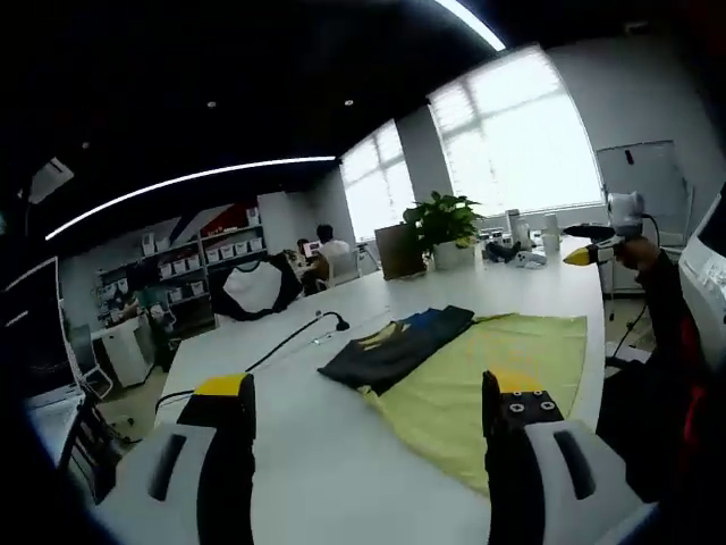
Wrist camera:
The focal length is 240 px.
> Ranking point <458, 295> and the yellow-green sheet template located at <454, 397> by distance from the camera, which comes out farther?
Point <458, 295> sits farther back.
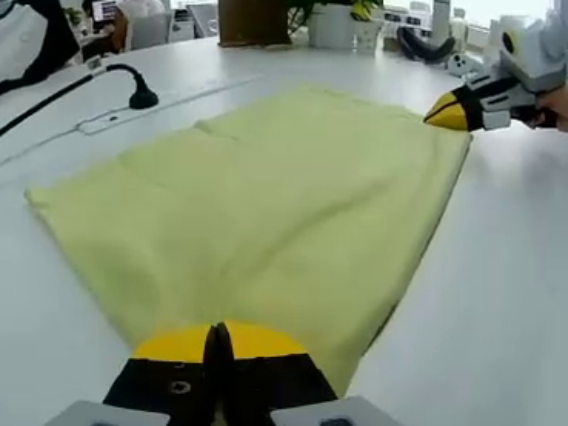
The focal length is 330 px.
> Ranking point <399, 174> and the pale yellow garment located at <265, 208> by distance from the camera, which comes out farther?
Point <399, 174> sits farther back.
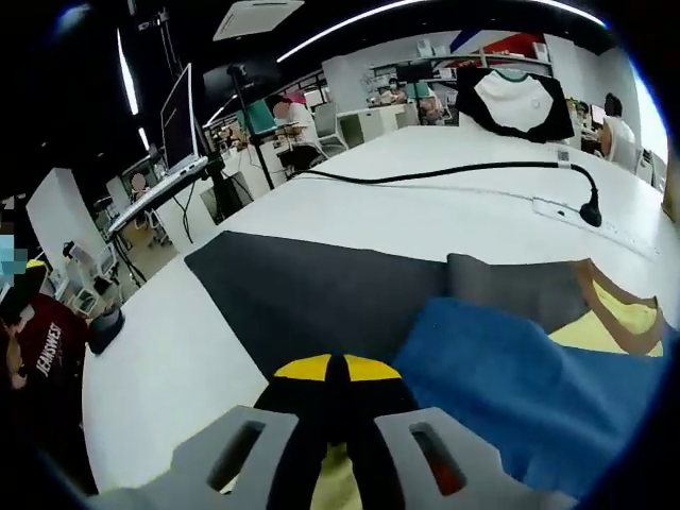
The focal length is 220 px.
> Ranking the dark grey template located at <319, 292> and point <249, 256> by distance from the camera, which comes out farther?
Point <249, 256> sits farther back.
